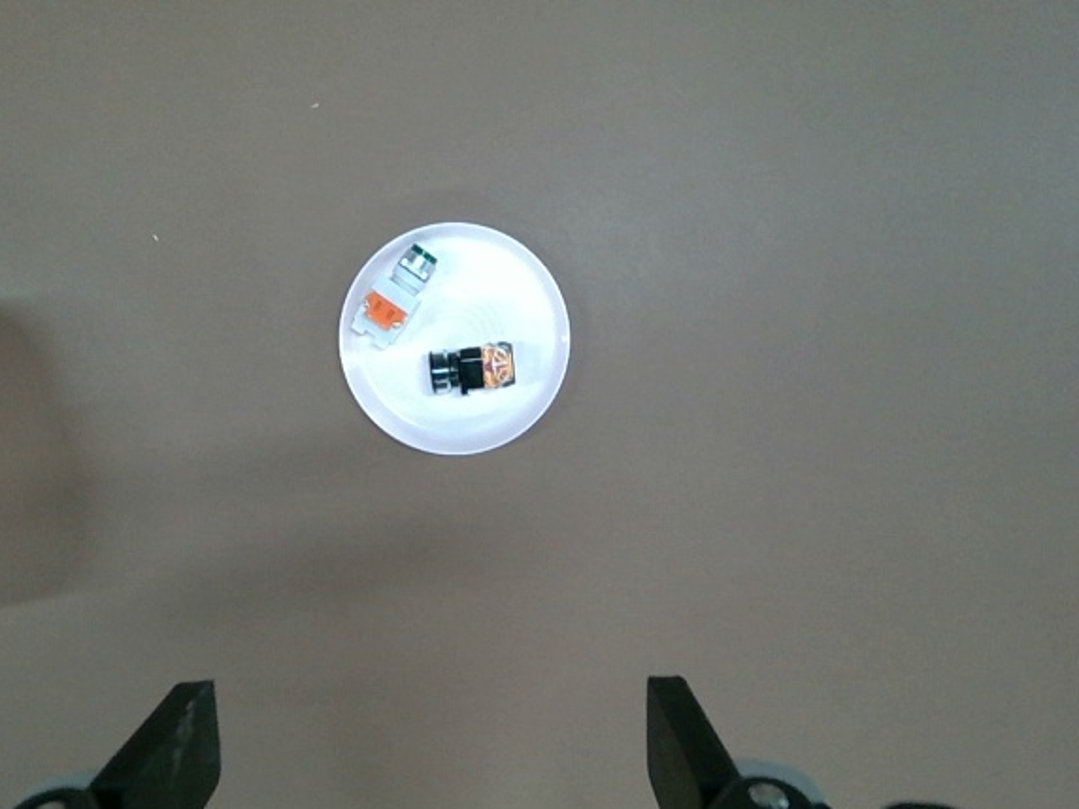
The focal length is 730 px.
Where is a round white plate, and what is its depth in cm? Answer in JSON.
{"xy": [489, 293], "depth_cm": 59.0}
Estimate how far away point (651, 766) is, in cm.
15.0
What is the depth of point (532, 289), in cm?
58.6
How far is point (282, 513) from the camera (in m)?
0.619
